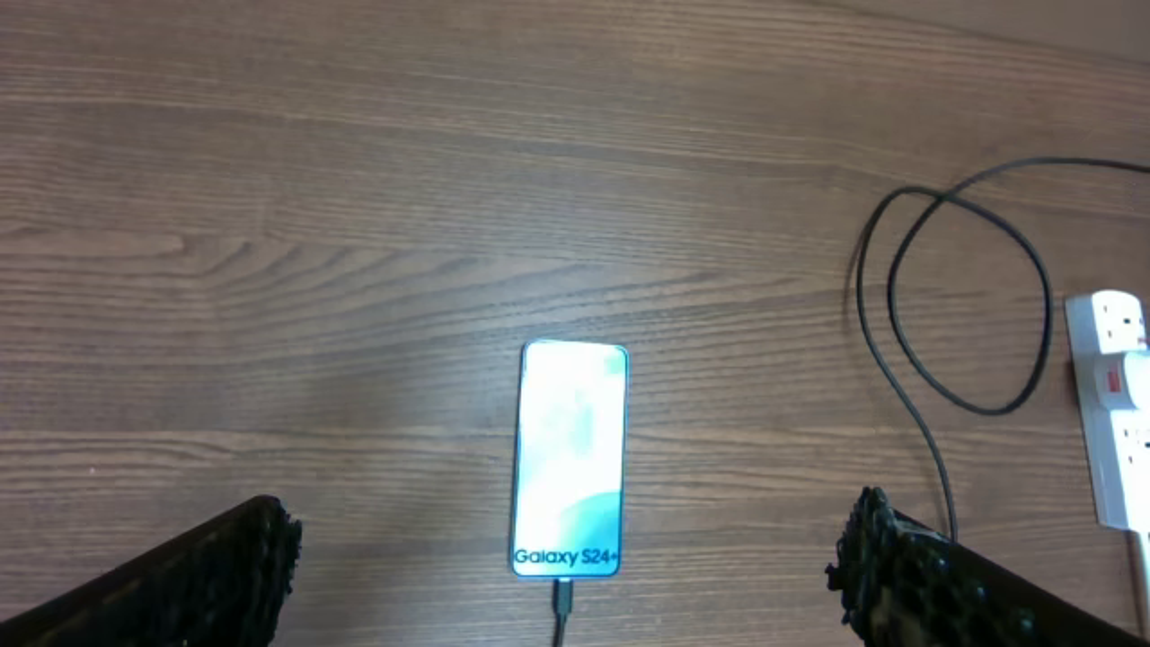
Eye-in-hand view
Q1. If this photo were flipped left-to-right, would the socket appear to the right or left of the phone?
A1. left

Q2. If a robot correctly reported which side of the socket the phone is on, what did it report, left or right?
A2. left

